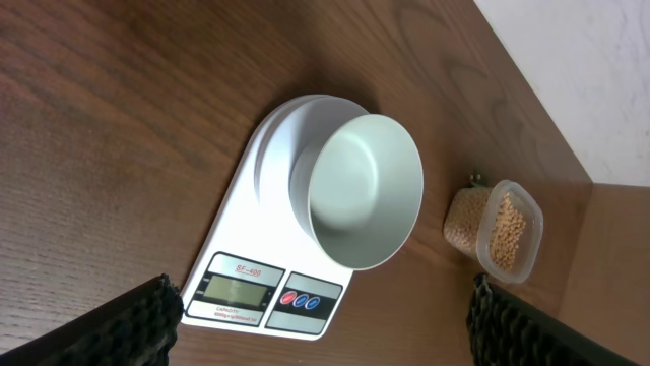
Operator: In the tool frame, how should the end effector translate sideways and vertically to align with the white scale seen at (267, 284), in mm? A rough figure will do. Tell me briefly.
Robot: Shift 51 millimeters to the left and 129 millimeters down.
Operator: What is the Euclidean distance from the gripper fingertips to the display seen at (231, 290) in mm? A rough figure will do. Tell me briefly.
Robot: Estimated at 191 millimeters.
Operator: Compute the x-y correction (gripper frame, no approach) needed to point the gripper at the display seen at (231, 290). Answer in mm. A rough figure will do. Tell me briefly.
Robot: Shift 77 millimeters to the left and 120 millimeters down.
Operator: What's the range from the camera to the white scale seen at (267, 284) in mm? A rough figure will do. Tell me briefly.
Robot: Its depth is about 281 millimeters.
